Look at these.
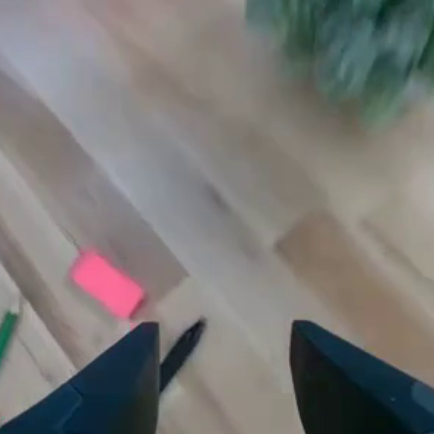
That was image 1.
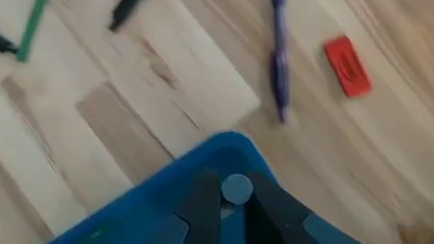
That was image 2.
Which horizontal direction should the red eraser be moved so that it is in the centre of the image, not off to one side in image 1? right
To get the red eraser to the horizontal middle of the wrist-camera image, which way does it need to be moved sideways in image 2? left
